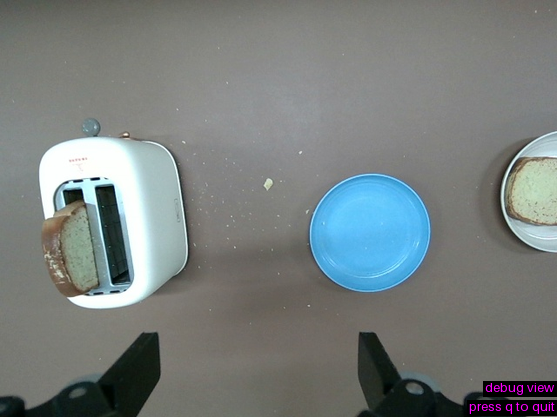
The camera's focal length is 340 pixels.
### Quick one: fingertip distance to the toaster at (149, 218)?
Approximately 320 mm

